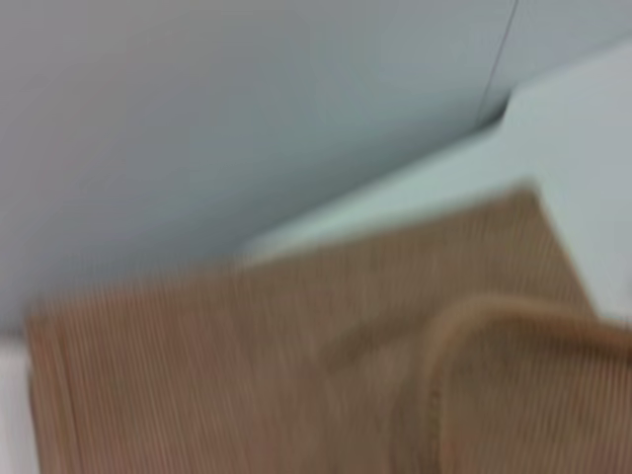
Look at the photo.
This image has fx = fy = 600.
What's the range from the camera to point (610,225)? Approximately 0.360 meters
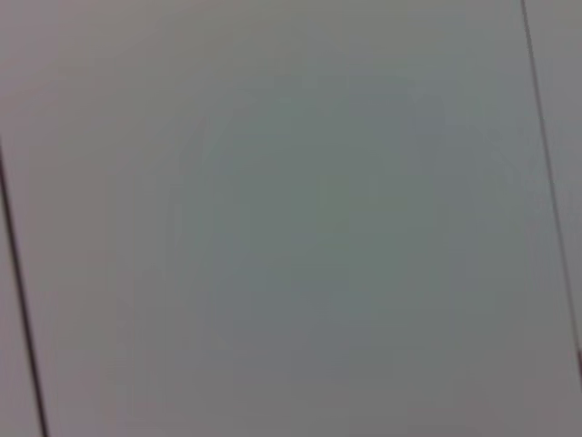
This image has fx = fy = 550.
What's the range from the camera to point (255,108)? Approximately 0.357 meters
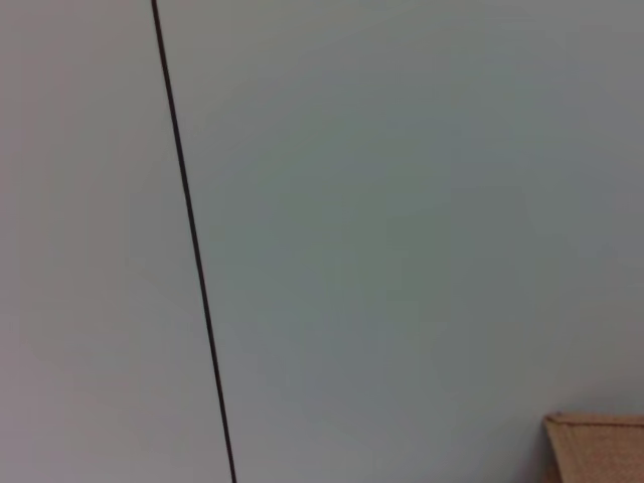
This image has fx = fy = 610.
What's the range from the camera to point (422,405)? Approximately 0.402 meters
